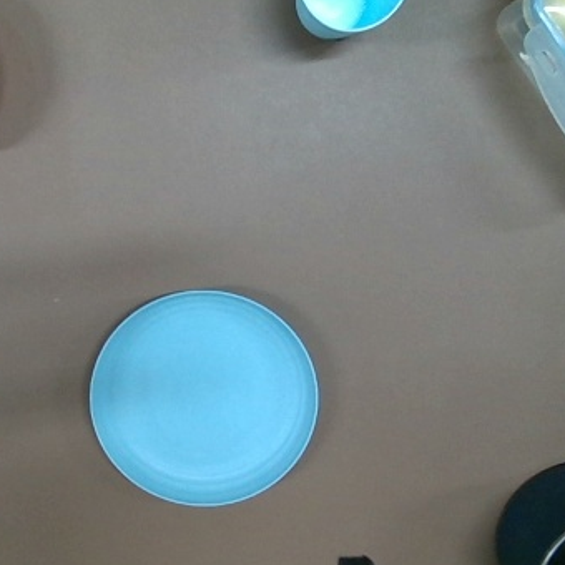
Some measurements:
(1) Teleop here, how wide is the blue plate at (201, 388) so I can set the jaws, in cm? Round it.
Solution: 20 cm
